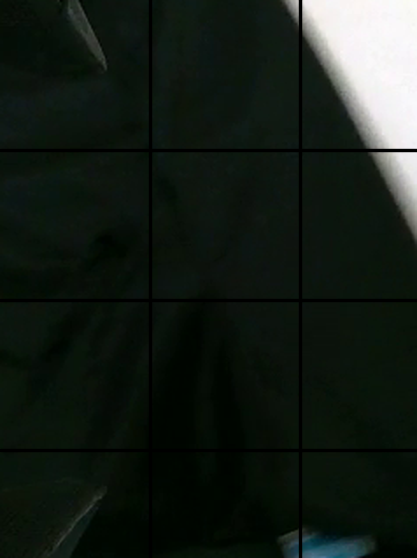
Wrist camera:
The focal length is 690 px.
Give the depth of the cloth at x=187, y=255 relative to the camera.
Roughly 0.34 metres
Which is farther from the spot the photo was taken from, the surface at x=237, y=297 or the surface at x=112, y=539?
The surface at x=237, y=297
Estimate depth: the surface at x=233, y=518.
Roughly 0.27 metres
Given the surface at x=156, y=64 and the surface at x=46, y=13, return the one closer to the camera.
The surface at x=46, y=13
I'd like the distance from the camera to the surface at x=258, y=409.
Roughly 0.30 metres
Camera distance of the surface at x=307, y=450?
Roughly 0.28 metres
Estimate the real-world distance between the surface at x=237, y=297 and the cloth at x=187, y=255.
Roughly 0.03 metres
